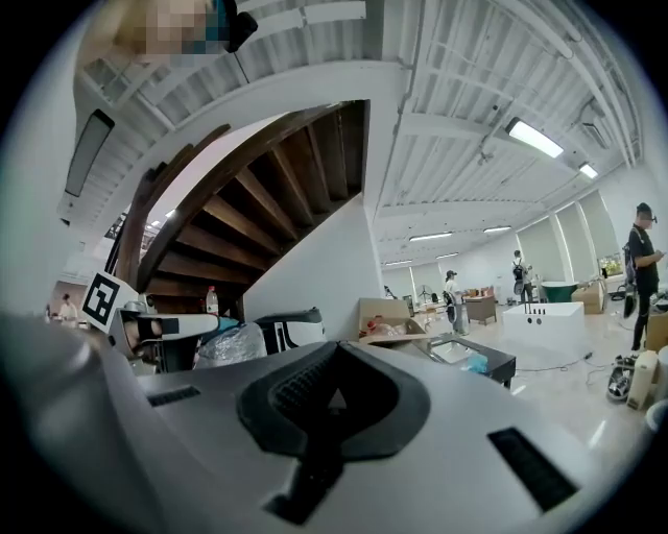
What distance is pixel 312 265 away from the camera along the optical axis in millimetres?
1888

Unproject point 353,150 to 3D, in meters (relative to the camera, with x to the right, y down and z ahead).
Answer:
(0.157, -1.130, 1.363)

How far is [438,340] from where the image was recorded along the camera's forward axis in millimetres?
1286

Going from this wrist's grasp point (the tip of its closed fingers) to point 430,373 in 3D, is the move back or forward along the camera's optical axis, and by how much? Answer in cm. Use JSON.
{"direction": "back", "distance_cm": 5.0}

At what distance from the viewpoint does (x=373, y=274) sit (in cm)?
187.9

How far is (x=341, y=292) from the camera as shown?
6.038ft

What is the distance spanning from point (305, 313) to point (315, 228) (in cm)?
105.1

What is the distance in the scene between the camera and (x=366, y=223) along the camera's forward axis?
196.9 centimetres

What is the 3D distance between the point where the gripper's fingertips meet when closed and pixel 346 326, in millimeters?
1793

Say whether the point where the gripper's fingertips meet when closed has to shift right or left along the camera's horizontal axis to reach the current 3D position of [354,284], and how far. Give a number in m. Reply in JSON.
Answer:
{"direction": "right", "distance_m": 0.208}

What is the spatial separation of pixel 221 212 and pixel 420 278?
526.9 centimetres

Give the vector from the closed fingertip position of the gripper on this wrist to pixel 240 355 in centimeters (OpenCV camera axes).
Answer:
(-43.6, 36.3, 49.2)

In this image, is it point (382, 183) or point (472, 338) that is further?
point (472, 338)

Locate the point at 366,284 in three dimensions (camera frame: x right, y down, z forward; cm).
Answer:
(35.2, 23.6, 186.0)

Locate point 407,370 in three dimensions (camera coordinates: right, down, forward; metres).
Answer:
(0.034, 0.051, 0.064)

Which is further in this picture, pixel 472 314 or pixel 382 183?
pixel 472 314

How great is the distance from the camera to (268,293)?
1860 millimetres

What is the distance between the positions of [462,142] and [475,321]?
15.983 ft

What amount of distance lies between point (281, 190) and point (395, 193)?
1788 millimetres

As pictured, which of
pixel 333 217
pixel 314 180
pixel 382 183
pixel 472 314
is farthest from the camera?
pixel 472 314

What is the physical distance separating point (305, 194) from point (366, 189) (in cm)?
73.4

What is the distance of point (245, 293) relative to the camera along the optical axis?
1.87 meters

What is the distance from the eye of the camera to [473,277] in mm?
3815

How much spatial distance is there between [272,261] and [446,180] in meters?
2.75

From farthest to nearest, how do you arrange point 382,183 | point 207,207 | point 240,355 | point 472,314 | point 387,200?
1. point 472,314
2. point 387,200
3. point 382,183
4. point 207,207
5. point 240,355

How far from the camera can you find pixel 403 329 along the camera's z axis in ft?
4.66
